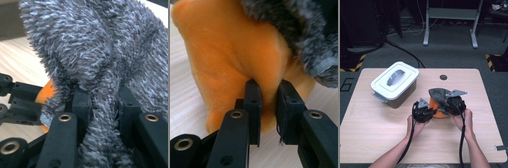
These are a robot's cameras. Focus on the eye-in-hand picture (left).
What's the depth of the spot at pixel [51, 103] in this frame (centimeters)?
9.4

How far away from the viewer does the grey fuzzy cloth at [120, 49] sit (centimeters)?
9.1

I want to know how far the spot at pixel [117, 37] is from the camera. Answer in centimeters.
9.3

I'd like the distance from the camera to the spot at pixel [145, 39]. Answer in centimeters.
10.6

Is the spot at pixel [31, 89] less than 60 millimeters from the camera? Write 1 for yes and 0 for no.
0

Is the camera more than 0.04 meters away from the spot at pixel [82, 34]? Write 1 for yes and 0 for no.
1

